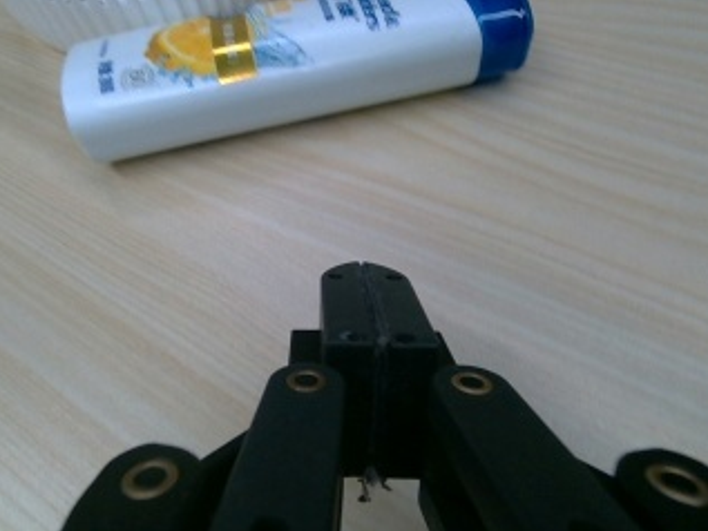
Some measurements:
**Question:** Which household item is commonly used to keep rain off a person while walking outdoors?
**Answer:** An umbrella

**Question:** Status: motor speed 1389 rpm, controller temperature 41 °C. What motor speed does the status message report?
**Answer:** The reported motor speed is 1389 rpm.

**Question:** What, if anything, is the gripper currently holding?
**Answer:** Nothing

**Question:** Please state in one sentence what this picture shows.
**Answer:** A closed black gripper is positioned over a pale wood-grain surface on which a white container with a blue cap is lying.

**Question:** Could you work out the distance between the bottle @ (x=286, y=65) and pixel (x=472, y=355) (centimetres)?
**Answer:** 11.6

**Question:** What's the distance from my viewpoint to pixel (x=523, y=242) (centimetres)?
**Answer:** 16.3

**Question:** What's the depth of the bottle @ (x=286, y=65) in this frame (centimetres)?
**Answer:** 17.0

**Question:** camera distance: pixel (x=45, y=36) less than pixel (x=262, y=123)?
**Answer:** No

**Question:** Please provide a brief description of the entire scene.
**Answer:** A white container with a blue cap and a printed citrus fruit design lies on its side on a light wood-grain surface. Part of a clear, ribbed object is visible behind it. In the foreground, a black two-fingered gripper with brass-coloured rings at its joints is closed.

